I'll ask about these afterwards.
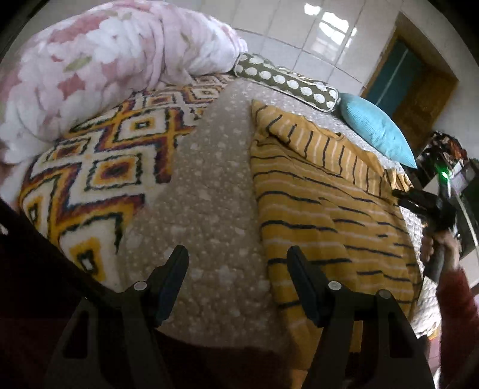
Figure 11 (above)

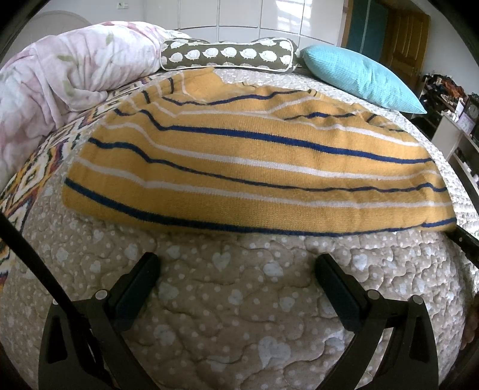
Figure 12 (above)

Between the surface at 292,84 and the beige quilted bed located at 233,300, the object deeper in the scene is the surface at 292,84.
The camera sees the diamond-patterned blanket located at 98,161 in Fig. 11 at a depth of 0.204 m.
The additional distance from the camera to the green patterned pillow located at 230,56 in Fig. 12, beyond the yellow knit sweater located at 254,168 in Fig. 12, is 0.257 m.
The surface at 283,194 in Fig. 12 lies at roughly 0.114 m from the camera.
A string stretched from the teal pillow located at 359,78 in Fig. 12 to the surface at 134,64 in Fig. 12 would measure 0.617 m.
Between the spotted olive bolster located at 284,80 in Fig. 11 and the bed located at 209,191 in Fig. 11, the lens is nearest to the bed.
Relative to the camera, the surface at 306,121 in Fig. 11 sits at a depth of 0.434 m.
